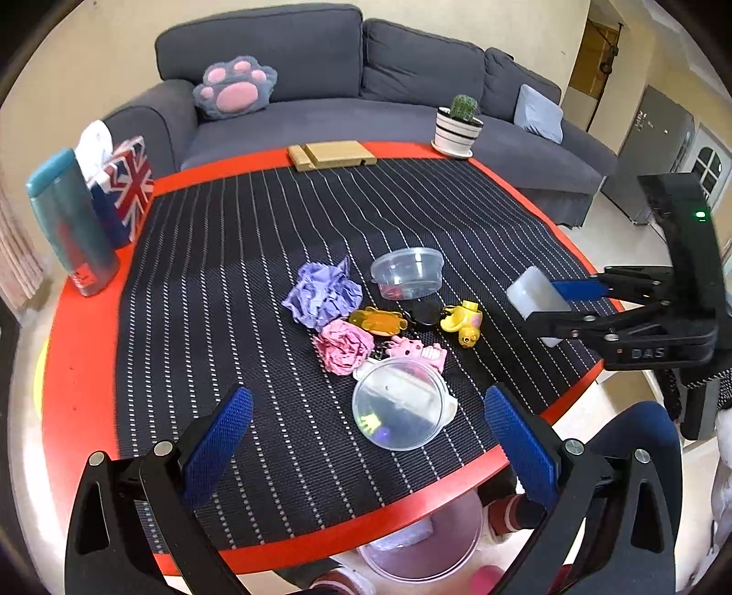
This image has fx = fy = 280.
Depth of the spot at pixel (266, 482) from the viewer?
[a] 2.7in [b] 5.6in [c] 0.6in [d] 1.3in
b
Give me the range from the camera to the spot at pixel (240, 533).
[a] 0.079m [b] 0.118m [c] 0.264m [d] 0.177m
b
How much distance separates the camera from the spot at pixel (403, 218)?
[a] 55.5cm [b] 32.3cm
b
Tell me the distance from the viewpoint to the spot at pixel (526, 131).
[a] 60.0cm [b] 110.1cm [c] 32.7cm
b
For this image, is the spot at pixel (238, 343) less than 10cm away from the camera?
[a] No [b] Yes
a
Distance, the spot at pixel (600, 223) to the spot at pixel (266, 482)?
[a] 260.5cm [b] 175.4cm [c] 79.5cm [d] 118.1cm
a
